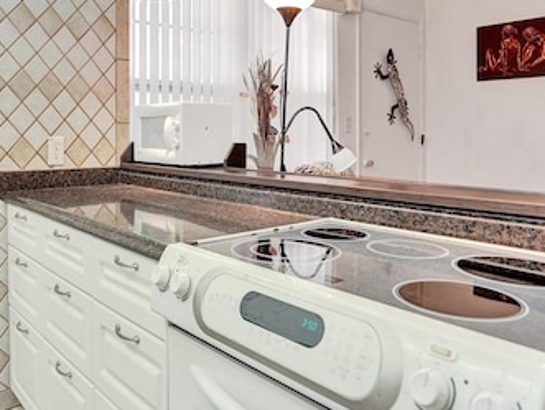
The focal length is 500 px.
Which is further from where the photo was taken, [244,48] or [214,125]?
[244,48]

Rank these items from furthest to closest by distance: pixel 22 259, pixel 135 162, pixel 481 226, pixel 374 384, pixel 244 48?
pixel 244 48 > pixel 135 162 > pixel 22 259 > pixel 481 226 > pixel 374 384

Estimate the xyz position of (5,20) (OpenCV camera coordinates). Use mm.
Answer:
(-1142, -788, 1946)

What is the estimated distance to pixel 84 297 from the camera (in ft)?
4.87

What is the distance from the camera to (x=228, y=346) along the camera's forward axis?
96cm

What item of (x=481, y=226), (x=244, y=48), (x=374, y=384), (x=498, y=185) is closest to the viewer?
(x=374, y=384)

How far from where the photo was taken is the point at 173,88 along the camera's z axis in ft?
9.18

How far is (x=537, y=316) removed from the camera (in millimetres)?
797

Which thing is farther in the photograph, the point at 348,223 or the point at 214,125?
the point at 214,125

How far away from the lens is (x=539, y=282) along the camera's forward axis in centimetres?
97

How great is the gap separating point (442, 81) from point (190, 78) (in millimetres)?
2587

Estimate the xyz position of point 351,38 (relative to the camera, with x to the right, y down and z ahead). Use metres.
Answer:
(0.58, -1.25, 3.73)

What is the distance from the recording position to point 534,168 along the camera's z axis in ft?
13.8

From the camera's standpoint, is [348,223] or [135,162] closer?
[348,223]

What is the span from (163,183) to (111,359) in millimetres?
955

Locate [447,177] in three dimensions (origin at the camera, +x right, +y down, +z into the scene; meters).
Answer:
(1.50, -0.28, 4.67)

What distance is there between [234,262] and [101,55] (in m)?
1.70

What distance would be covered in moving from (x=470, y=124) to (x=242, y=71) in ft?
7.26

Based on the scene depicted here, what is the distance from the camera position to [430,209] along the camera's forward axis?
4.47ft

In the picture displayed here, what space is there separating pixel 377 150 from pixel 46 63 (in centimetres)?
273

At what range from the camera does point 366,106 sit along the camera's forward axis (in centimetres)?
393

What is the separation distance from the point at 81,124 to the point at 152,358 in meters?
1.42

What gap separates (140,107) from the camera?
7.37ft
